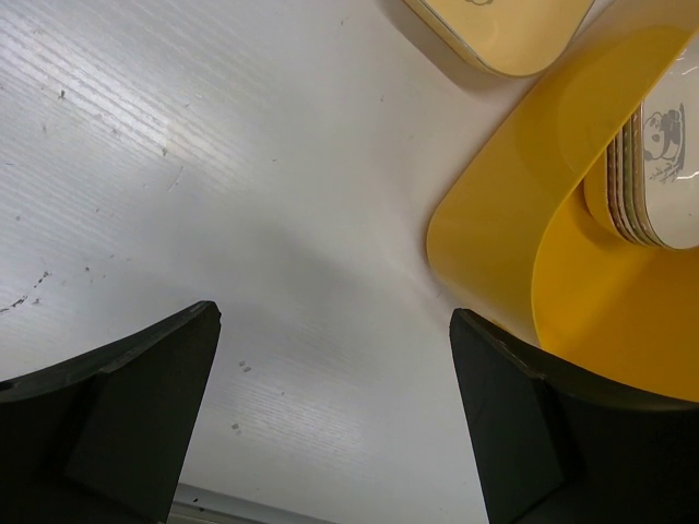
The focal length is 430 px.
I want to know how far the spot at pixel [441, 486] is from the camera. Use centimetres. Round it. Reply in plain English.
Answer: Relative to the camera, the spot at pixel [441, 486] sits at a depth of 35 centimetres.
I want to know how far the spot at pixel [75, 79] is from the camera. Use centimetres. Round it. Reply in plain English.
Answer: Relative to the camera, the spot at pixel [75, 79] sits at a depth of 20 centimetres.
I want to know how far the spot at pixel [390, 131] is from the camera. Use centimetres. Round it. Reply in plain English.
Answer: Relative to the camera, the spot at pixel [390, 131] sits at a depth of 27 centimetres.
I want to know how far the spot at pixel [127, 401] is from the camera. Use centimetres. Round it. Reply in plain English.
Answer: Relative to the camera, the spot at pixel [127, 401] sits at a depth of 9 centimetres.
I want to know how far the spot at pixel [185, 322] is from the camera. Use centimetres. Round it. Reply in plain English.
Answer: Relative to the camera, the spot at pixel [185, 322] sits at a depth of 12 centimetres.
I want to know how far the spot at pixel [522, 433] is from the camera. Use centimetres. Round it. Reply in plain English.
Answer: Relative to the camera, the spot at pixel [522, 433] sits at a depth of 9 centimetres.
